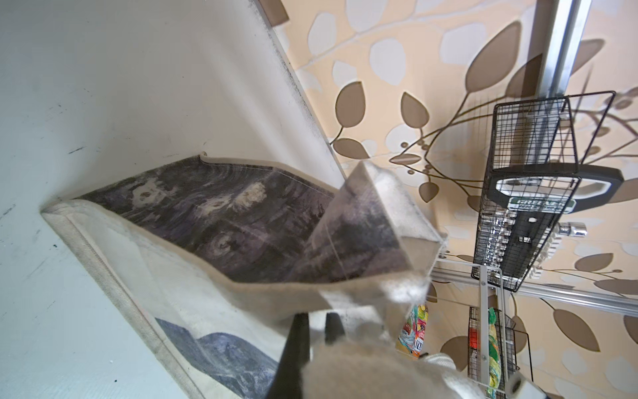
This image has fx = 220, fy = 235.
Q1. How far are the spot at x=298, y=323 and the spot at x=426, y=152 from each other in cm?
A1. 53.6

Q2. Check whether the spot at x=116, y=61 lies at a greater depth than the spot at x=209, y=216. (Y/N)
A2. Y.

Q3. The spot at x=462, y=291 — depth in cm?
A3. 87.7

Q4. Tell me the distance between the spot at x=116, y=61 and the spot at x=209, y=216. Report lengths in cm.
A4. 19.3

